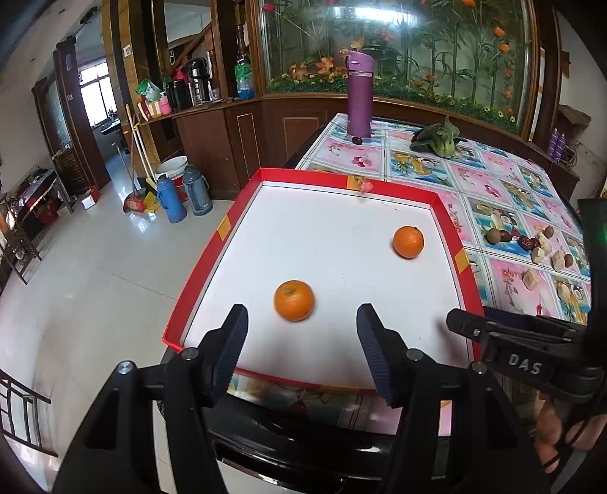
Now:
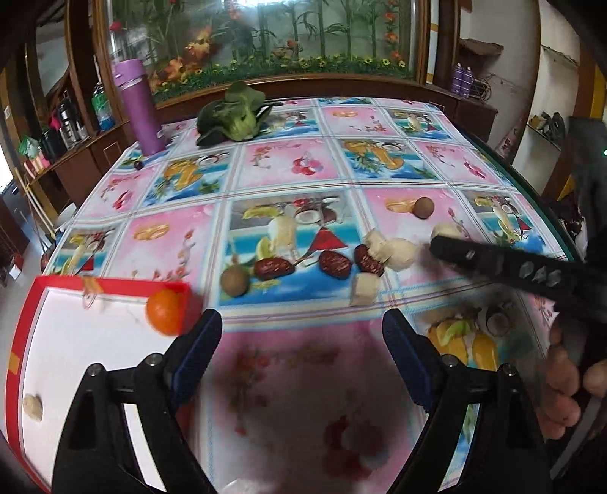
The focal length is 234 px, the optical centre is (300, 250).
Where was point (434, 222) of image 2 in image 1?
[551, 241]
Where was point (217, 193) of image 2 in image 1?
[453, 187]
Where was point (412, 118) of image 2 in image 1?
[532, 176]
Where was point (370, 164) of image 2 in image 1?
[520, 201]
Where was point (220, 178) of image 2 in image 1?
[447, 178]
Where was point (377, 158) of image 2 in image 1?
[522, 199]
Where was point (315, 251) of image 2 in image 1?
[514, 236]
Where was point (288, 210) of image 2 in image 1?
[496, 212]
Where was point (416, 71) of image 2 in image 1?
[522, 128]
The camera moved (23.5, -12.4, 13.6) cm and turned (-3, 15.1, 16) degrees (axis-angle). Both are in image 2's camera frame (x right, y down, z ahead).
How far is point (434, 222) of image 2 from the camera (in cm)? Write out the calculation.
Match in image 1: (551, 241)
Lens distortion: too large to triangulate
Depth by eye: about 21.9 cm
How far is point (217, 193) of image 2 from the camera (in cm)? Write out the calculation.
Match in image 1: (453, 187)
Lens distortion: too large to triangulate
Depth by eye: about 26.3 cm
